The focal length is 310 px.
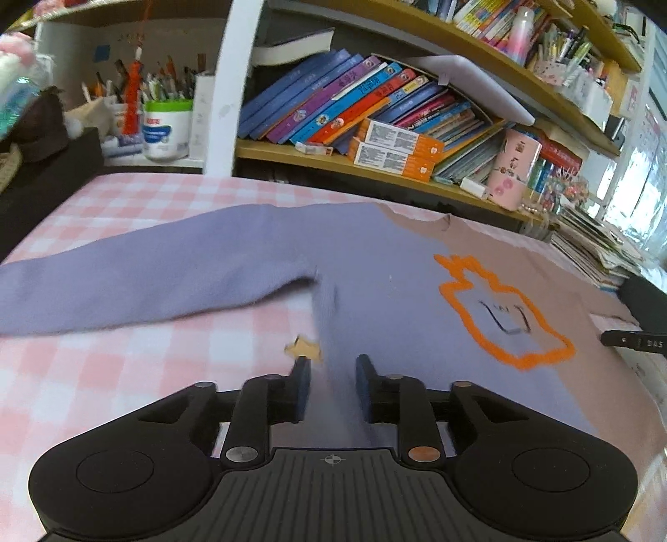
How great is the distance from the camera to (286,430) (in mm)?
140

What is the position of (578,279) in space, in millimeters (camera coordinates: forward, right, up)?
(467, 474, 18)

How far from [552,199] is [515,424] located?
2.640ft

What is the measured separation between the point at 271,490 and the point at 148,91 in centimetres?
63.6

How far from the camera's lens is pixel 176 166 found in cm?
43.8

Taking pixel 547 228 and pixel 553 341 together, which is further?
pixel 547 228

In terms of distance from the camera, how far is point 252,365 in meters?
0.174

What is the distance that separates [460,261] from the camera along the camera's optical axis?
0.345 meters

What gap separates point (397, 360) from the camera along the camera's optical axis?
7.52 inches

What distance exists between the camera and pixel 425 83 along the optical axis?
462 millimetres

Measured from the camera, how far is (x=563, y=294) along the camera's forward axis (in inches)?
14.52

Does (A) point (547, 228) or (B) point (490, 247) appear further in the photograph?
(A) point (547, 228)

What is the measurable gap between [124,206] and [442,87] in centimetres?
55.0

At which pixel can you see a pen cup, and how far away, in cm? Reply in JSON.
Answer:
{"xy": [166, 129], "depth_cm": 39.8}

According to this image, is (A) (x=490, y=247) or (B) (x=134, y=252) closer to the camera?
(B) (x=134, y=252)

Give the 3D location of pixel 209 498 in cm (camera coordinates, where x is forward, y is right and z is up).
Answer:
(4.5, -2.3, -3.9)

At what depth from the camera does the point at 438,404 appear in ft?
0.289

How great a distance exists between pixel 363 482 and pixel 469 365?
0.172 m
